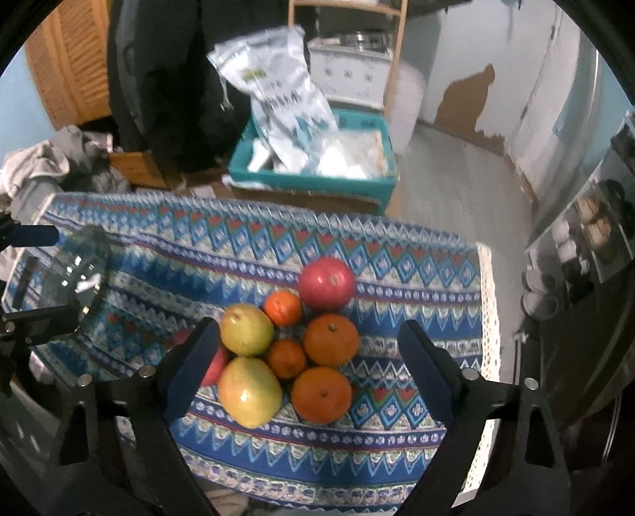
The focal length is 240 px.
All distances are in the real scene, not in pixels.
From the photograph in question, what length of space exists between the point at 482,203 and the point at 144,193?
129.2 cm

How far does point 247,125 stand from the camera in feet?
1.739

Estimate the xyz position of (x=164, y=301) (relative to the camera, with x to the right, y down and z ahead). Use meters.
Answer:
(-0.209, 0.065, 0.312)

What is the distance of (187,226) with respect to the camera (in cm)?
36.7

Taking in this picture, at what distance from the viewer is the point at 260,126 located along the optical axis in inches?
19.30

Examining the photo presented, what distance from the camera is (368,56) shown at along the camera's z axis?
447 mm

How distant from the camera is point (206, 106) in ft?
1.734

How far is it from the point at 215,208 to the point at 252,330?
0.744 feet

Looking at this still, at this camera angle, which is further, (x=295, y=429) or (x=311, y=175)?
(x=311, y=175)

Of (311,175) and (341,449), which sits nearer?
(341,449)

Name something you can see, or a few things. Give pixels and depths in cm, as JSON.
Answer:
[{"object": "red apple", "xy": [326, 282], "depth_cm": 28.1}]

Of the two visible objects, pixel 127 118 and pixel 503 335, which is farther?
pixel 503 335

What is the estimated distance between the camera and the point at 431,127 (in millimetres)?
1269

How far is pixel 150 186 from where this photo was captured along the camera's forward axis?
2.931ft

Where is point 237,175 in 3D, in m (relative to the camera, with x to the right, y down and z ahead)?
(-0.146, -0.170, 0.479)

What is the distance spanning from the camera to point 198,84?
46.7cm

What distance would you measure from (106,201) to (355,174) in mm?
563

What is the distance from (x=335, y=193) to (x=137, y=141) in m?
0.628
